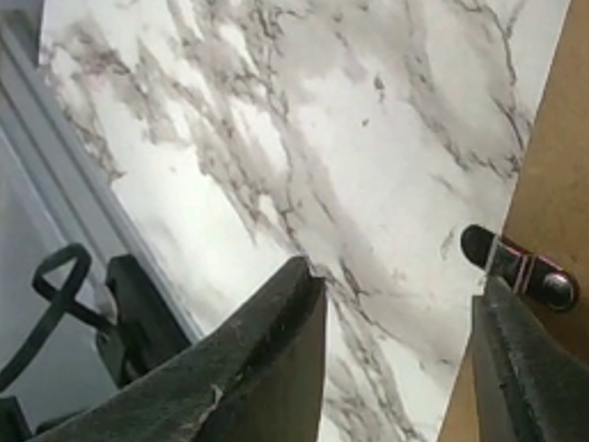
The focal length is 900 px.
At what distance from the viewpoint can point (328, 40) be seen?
29.3cm

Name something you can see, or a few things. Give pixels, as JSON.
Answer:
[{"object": "small metal turn clip", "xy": [528, 275]}]

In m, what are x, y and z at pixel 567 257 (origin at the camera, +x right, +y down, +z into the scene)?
(0.043, 0.006, 0.138)

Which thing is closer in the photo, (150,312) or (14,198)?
(150,312)

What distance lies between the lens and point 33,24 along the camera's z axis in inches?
22.50

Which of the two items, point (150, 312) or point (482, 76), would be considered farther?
point (150, 312)

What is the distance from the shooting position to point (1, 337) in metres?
0.67

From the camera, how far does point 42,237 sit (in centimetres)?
56.2

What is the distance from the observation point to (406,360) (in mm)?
288

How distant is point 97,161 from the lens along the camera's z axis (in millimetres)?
478

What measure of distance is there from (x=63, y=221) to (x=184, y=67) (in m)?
0.18

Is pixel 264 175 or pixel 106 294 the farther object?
pixel 106 294

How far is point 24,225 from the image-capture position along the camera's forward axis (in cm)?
58.7

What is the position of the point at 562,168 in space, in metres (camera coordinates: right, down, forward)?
(0.042, -0.008, 0.136)

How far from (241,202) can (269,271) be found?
3.0cm

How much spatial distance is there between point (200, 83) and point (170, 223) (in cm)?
7.5

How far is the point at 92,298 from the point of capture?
1.624 ft

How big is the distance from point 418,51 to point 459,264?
0.06m
